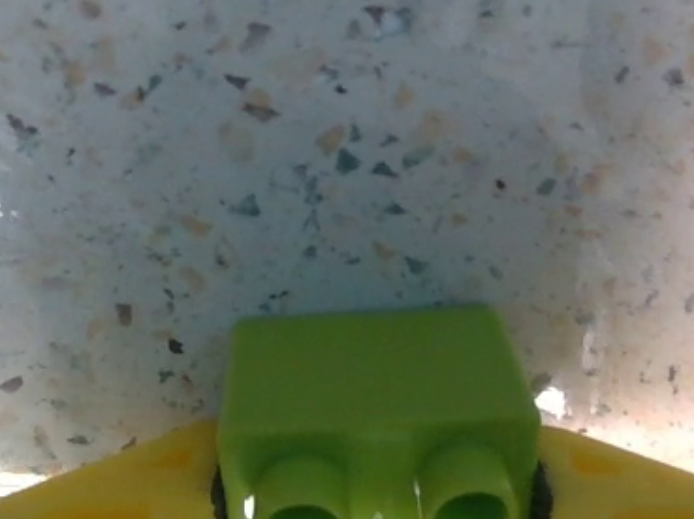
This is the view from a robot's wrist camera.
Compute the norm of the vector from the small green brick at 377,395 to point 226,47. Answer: 1.5 in.
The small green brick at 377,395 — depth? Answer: 3.0 in.
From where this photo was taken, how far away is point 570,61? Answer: 2.9 in.
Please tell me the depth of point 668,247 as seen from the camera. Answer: 3.4 in.
